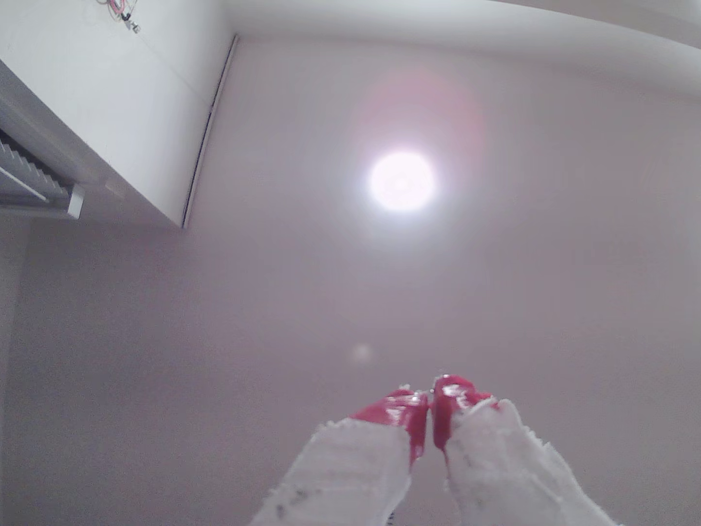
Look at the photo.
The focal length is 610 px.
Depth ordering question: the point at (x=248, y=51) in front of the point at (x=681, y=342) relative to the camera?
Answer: no
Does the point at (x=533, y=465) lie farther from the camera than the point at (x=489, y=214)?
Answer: no
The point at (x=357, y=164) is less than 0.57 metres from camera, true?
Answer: no
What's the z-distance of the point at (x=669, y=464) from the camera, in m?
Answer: 0.860 metres
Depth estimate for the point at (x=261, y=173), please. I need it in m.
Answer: 1.038 metres
